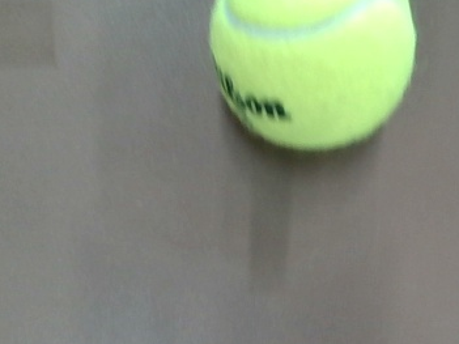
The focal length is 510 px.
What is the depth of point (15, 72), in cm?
18.6
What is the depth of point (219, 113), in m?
0.199
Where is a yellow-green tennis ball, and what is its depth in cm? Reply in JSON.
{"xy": [313, 34], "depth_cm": 14.4}
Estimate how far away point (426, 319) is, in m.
0.227
